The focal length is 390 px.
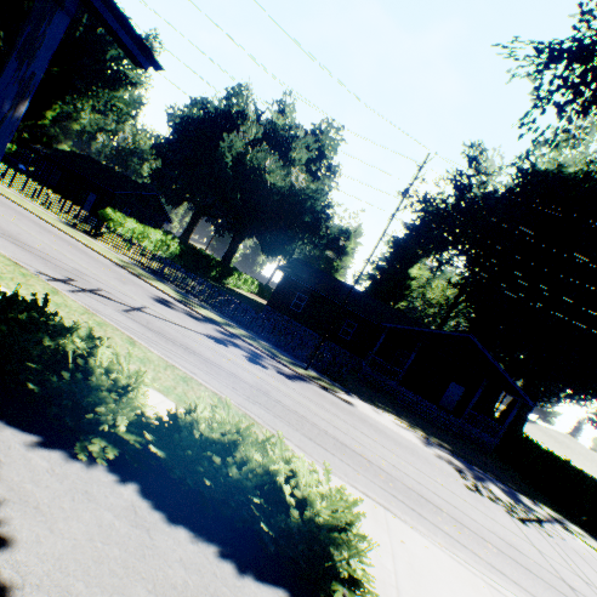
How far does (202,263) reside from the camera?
38.9m

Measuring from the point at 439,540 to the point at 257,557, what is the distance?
5.48 meters

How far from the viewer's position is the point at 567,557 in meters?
13.2

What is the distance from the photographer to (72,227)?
23.1 m

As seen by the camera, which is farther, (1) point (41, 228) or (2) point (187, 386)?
(1) point (41, 228)

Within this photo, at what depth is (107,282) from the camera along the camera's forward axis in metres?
14.7

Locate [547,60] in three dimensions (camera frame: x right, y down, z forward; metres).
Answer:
(7.75, -7.48, 13.15)

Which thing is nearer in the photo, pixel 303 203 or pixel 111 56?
pixel 303 203

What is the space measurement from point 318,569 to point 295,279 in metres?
30.1

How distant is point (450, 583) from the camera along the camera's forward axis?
694cm

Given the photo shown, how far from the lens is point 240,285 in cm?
5552

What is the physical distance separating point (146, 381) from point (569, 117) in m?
14.8

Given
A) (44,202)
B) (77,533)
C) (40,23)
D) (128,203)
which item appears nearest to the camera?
(40,23)

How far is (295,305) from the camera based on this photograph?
45.8 metres

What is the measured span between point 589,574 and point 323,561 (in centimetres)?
1242

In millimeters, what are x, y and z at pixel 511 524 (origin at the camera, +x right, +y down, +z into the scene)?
(6869, 7403, 13238)

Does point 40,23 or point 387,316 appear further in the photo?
point 387,316

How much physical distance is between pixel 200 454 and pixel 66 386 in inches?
82.0

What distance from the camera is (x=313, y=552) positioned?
16.9 feet

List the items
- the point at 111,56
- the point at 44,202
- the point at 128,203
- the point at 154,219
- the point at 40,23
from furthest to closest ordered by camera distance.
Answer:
the point at 111,56 → the point at 154,219 → the point at 128,203 → the point at 44,202 → the point at 40,23

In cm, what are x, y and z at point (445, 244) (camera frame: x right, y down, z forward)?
(1937, -714, 5410)

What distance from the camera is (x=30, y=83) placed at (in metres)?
3.25

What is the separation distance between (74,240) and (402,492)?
19.2 meters
